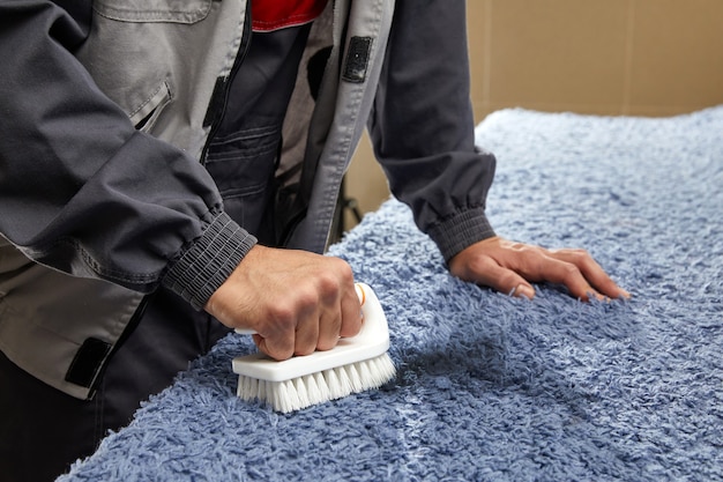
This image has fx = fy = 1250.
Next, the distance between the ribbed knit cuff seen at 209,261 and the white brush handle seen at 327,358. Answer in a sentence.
The ribbed knit cuff seen at 209,261 and the white brush handle seen at 327,358 are 0.123 meters apart.
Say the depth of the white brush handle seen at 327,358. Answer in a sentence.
In this image, the depth of the white brush handle seen at 327,358 is roughly 1.013 meters.
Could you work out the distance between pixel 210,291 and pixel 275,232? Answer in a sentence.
The 3D distance between pixel 210,291 and pixel 275,232 comes to 0.384 meters.
